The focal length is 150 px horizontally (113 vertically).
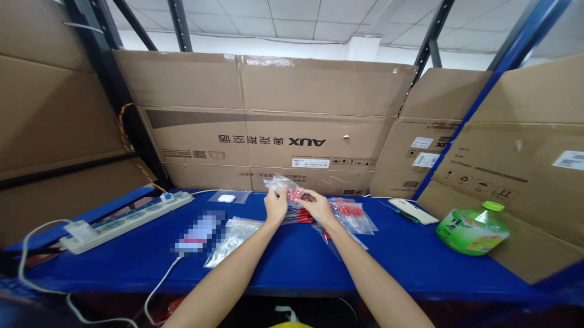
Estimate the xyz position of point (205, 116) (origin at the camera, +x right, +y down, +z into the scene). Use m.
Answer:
(-0.306, -0.219, 0.491)

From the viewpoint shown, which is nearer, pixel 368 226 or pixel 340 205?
pixel 368 226

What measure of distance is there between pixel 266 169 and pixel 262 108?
295 mm

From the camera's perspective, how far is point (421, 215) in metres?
0.549

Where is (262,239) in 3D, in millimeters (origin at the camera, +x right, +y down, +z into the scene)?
(-79, 231, 342)

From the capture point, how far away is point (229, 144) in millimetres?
538

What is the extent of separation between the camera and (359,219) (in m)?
0.502

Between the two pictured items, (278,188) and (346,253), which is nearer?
(346,253)

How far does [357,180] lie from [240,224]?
49.7 centimetres

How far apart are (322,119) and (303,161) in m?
0.213

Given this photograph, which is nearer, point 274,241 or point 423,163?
point 274,241

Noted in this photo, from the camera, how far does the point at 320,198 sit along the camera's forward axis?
1.405 ft

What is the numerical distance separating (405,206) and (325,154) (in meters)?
0.459

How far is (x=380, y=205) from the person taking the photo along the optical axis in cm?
62.4

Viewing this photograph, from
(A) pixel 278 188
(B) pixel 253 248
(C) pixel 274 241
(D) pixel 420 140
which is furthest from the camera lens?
(D) pixel 420 140

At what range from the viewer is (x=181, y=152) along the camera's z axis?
574 millimetres

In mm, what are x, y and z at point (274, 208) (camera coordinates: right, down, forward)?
(-62, 161, 412)

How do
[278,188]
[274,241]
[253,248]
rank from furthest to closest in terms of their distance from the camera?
[278,188] → [274,241] → [253,248]

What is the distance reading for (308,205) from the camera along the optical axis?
0.423 meters

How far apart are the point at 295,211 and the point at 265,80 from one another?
0.580 metres

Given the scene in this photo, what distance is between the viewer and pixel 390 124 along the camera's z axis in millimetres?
511

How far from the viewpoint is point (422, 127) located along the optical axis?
20.57 inches

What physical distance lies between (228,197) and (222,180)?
11.0cm
